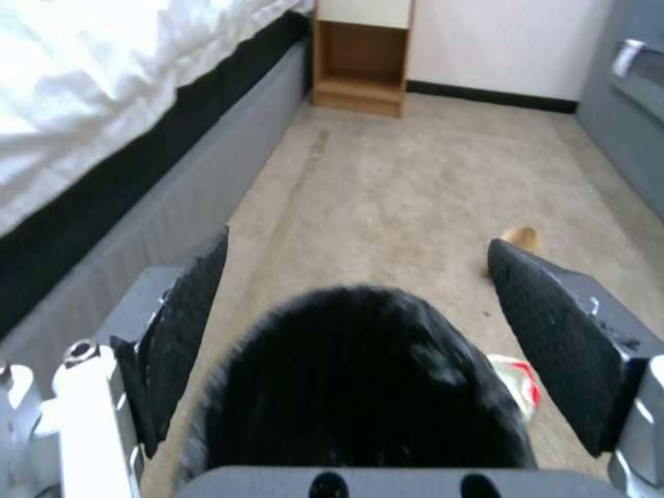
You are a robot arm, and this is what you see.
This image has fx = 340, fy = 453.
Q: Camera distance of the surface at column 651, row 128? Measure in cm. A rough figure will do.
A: 106 cm
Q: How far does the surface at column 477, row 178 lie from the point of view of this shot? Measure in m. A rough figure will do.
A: 1.15 m
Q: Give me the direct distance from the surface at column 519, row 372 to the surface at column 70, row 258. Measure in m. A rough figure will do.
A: 0.71 m
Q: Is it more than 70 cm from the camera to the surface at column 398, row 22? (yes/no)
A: yes
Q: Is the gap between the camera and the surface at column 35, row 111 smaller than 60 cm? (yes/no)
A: yes
